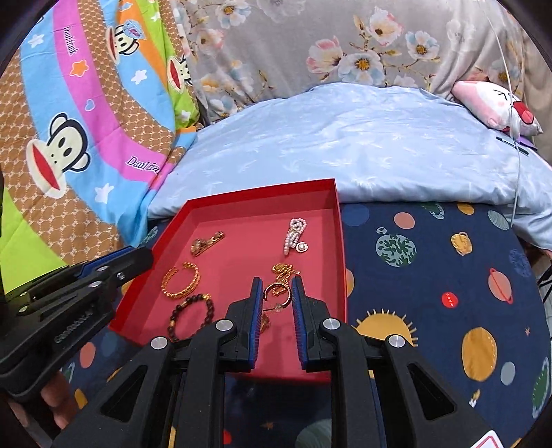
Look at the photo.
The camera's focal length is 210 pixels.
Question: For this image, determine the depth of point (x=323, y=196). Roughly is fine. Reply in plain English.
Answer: Depth: 29 centimeters.

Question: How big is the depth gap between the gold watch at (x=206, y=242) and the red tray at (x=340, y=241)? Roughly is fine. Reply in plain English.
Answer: About 10 centimeters.

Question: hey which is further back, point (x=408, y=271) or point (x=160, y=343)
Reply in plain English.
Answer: That would be point (x=408, y=271).

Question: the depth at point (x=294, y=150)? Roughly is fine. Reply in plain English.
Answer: That's 42 centimeters.

